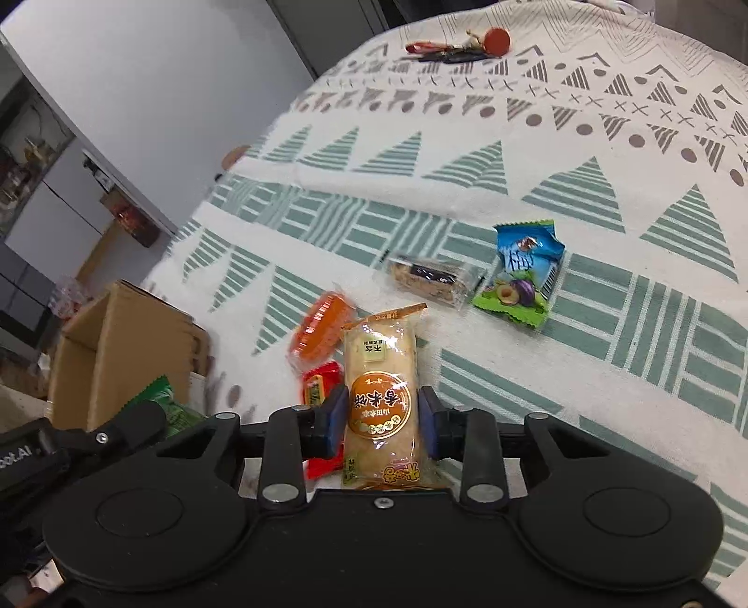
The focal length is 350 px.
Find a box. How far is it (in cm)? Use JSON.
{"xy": [125, 338], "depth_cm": 18.3}
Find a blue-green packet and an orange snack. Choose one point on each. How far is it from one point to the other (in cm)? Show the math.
Blue-green packet: pixel (528, 248), depth ≈ 16.8 cm
Orange snack: pixel (318, 334), depth ≈ 21.1 cm
Difference across the image ≈ 12.4 cm
Depth difference = 21.1 - 16.8 = 4.3 cm
Straight-line distance = √(difference across the image² + depth difference²) = √(12.4² + 4.3²) = 13.1 cm
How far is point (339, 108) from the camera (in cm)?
37.9
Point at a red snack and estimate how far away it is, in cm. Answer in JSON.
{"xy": [318, 380], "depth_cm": 19.5}
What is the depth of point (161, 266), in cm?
37.2
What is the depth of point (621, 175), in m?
0.188
